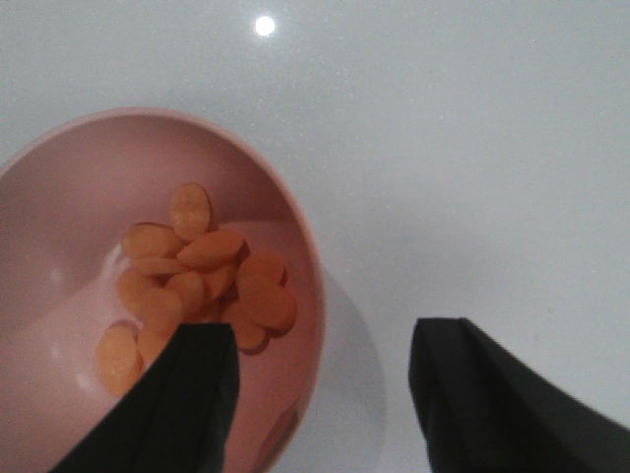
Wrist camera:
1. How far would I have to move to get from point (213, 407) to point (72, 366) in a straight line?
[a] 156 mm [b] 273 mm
a
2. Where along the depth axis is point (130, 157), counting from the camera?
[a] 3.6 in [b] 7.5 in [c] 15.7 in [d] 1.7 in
b
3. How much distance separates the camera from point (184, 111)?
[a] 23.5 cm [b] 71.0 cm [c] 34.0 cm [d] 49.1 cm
a
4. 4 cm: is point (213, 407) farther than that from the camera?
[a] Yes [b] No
a
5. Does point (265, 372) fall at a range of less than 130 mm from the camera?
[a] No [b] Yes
a
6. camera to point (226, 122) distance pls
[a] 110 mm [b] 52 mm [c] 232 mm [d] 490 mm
c
